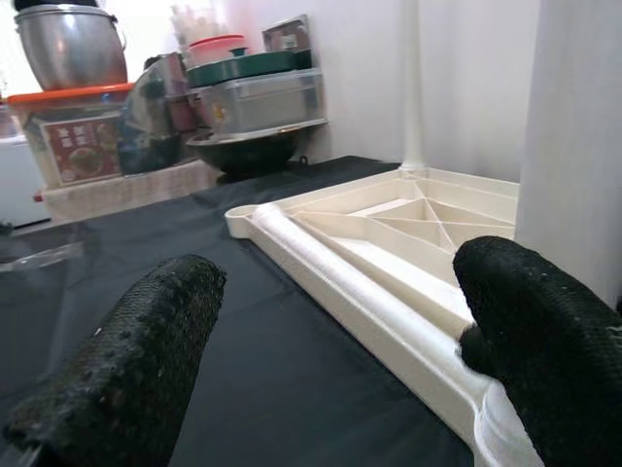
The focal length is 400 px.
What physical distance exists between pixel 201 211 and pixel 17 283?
304mm

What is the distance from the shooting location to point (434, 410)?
246 millimetres

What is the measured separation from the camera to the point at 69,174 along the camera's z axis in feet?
3.997

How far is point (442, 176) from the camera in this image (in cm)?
67.7

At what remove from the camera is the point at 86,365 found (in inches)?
2.27

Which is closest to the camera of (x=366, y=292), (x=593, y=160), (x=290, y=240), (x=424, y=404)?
(x=593, y=160)

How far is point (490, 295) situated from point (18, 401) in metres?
0.378

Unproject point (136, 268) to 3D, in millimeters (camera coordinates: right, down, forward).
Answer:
(-245, 56, 539)

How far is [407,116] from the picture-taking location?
75.5cm

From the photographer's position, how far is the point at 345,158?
3.367 feet

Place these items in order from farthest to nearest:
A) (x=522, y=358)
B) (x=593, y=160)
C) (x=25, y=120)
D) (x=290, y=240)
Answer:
(x=25, y=120) > (x=290, y=240) > (x=593, y=160) > (x=522, y=358)

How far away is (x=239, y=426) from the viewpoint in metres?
0.259

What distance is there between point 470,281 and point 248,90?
3.315 feet

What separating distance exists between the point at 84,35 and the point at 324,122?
0.776m

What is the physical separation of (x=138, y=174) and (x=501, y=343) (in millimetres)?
1352

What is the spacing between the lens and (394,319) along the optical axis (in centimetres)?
28.6

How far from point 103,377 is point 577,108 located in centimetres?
15.4

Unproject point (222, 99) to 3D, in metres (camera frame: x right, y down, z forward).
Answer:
(-0.256, -0.344, 1.078)

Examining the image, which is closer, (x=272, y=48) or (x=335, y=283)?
(x=335, y=283)

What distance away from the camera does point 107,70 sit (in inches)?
49.62

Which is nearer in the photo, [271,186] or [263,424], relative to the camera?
[263,424]

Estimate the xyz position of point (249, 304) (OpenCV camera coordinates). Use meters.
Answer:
(-0.069, 0.079, 0.408)
